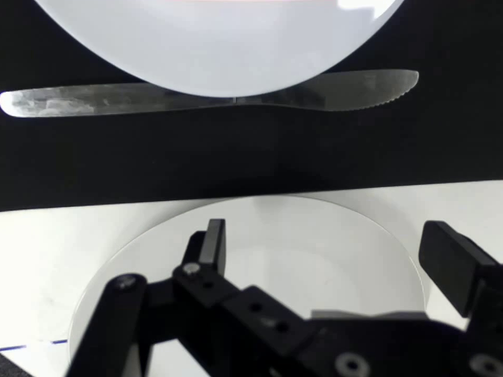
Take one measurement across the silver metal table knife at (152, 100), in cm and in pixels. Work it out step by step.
Real size ≈ 21.6 cm
Endpoints: (2, 109), (412, 87)
Apparent size = √((412 - 2)² + (109 - 87)²) = 411 px
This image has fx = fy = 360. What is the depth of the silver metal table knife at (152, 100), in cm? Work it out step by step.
Distance = focal length × real size / apparent size = 360 × 21.6 / 411 = 18.9 cm
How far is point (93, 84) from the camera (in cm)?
17.9
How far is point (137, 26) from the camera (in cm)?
15.9
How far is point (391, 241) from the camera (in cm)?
22.7
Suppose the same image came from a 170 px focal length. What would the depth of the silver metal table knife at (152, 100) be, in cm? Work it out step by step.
Distance = focal length × real size / apparent size = 170 × 21.6 / 411 = 8.9 cm
